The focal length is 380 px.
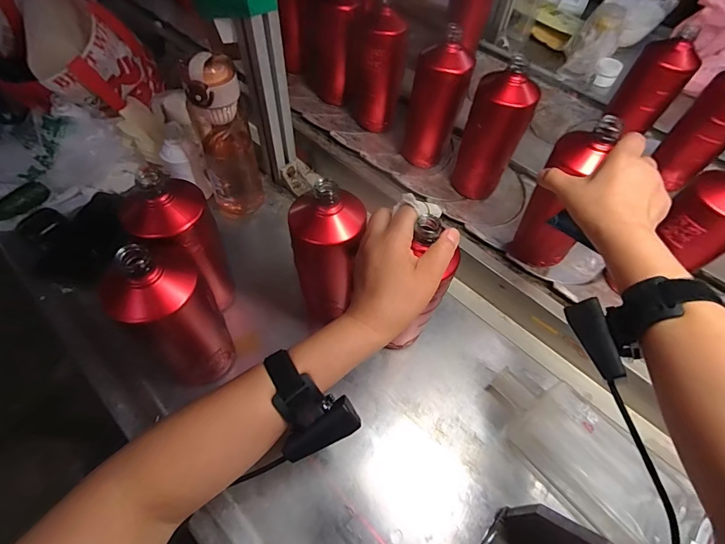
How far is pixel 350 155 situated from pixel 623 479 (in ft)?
1.932

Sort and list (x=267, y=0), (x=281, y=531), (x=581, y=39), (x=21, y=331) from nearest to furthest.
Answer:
(x=281, y=531)
(x=267, y=0)
(x=581, y=39)
(x=21, y=331)

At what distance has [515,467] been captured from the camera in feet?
1.460

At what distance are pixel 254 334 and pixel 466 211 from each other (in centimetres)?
38.2

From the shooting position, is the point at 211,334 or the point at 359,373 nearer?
the point at 211,334

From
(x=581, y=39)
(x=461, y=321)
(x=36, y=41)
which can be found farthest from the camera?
(x=581, y=39)

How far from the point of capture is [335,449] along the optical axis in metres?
0.434

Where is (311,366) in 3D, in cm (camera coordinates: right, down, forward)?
(-4.3, 8.0, 31.8)

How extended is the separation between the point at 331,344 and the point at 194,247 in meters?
0.186

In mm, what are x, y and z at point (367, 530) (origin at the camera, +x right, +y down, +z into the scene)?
(5, 268, 392)

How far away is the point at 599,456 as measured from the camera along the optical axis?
16.39 inches

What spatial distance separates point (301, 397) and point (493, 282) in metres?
0.365

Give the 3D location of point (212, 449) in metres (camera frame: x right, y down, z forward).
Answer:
(-0.115, 0.136, 0.290)

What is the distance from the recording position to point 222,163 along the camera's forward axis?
56.5 centimetres

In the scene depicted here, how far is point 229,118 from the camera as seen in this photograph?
500mm

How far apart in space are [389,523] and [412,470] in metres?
0.058

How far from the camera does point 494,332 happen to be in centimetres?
53.6

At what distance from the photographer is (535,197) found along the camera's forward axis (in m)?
0.496

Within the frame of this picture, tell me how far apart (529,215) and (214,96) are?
432 mm

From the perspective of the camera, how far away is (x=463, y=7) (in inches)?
28.79

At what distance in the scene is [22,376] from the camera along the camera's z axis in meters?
1.067

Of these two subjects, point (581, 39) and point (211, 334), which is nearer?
point (211, 334)

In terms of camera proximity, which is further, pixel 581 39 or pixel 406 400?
pixel 581 39
